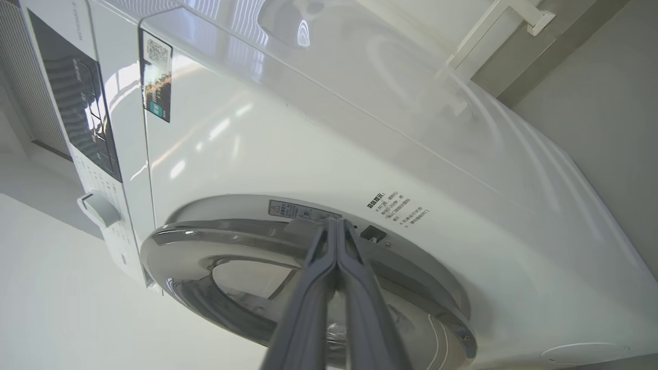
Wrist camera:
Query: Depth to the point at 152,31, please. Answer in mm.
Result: Around 161 mm
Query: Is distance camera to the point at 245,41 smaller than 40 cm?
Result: Yes
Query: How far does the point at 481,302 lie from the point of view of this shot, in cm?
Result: Around 26 cm
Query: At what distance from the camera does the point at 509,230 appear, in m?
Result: Around 0.20 m
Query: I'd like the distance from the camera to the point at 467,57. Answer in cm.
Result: Around 84 cm
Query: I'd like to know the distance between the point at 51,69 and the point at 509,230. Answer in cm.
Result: Around 42 cm
